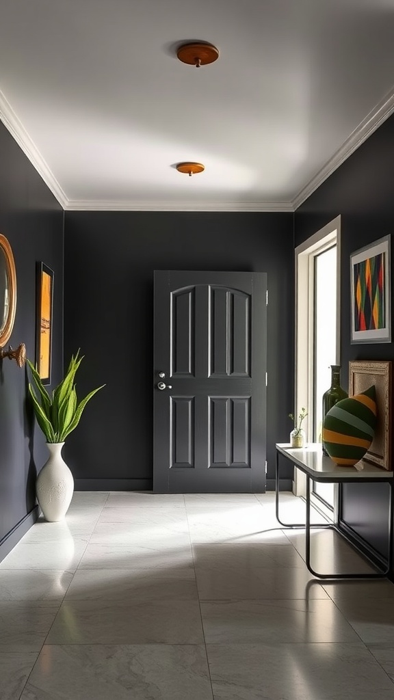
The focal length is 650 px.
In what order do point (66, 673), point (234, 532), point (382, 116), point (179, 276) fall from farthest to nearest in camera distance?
point (179, 276) → point (234, 532) → point (382, 116) → point (66, 673)

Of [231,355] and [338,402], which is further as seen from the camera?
[231,355]

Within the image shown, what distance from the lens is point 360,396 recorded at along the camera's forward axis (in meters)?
3.64

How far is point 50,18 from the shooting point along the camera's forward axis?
2635 millimetres

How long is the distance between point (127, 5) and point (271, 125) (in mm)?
1486

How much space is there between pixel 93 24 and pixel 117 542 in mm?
2874

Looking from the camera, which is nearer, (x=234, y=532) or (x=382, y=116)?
(x=382, y=116)

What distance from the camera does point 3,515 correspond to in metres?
3.65

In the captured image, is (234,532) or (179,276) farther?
(179,276)

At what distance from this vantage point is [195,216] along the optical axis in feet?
19.1

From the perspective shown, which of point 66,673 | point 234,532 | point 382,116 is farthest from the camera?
point 234,532

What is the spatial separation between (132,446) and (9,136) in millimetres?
2932

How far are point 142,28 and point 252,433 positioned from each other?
371 centimetres

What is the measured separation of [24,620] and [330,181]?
11.3ft

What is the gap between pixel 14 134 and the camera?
151 inches

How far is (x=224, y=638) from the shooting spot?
265 centimetres

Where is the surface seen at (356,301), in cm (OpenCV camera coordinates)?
(98, -30, 401)

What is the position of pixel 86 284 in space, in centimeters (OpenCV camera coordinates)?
(-98, -58, 577)

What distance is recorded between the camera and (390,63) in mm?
3035

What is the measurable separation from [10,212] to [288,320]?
9.43 feet

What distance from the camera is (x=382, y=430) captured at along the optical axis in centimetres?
349

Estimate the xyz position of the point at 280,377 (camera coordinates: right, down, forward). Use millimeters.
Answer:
(753, 243, 5871)

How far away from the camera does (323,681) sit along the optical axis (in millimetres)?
2307
